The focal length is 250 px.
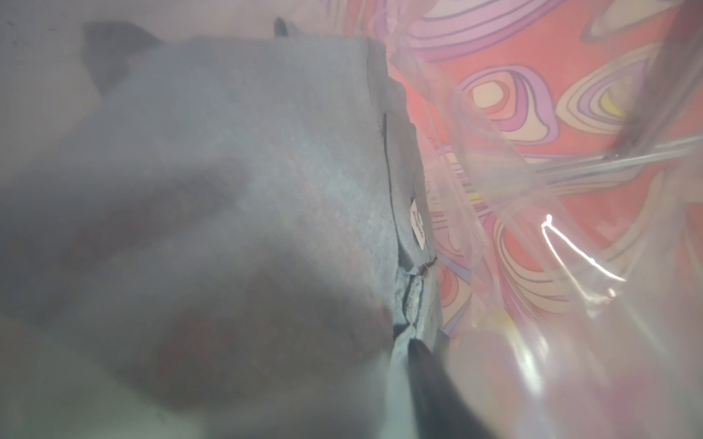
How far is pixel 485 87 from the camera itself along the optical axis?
0.440m

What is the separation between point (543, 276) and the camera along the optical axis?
1.806 ft

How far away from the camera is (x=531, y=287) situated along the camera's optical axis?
554mm

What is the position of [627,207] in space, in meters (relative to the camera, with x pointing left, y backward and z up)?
(-0.575, -0.513, 0.017)

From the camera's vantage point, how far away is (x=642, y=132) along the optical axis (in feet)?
1.556

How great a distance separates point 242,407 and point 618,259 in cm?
70.5

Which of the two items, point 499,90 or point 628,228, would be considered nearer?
point 499,90

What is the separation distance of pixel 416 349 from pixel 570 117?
617 millimetres

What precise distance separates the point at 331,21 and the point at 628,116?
0.584m

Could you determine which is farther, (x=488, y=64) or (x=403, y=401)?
(x=488, y=64)

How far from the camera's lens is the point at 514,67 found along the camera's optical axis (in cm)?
40.7

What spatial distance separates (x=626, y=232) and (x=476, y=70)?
0.444 m

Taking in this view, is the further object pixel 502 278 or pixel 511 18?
pixel 502 278

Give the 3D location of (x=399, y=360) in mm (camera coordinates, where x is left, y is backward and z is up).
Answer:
(-17, -92, -51)

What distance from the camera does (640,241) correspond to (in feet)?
1.588

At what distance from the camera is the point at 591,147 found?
1.801 feet

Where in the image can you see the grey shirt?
(266, 171)

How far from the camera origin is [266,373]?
7.3 cm
